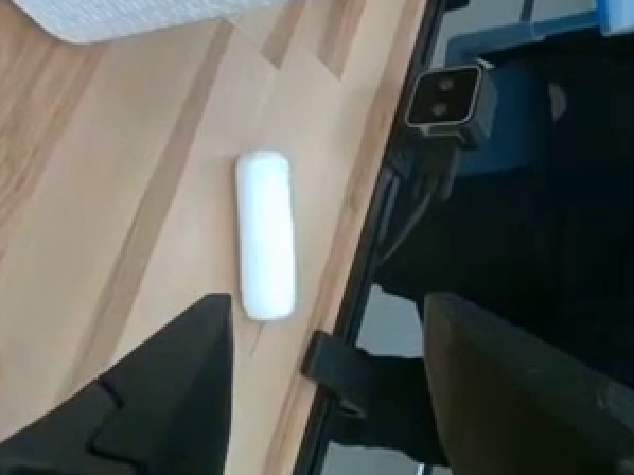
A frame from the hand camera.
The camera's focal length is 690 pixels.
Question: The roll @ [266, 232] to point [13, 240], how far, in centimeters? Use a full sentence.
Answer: Measured in 3D, the distance from the roll @ [266, 232] to point [13, 240] is 11.7 centimeters.

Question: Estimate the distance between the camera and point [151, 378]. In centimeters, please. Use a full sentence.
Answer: In camera coordinates, point [151, 378] has a depth of 7.5 centimeters.

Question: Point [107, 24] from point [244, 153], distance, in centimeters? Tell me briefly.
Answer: Straight-line distance, point [107, 24] to point [244, 153]: 11.3 centimeters.

